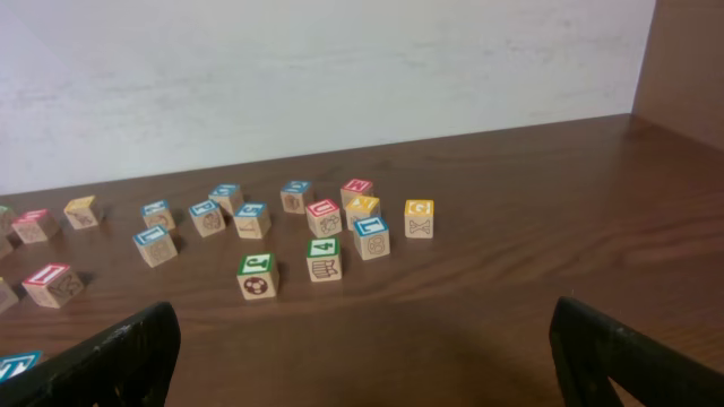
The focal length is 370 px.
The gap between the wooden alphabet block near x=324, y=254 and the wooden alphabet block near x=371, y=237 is 21 millimeters.
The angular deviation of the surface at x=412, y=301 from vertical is 90 degrees.
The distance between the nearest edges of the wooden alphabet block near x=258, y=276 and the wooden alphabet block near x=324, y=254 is 29 millimeters.
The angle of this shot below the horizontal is 31 degrees.
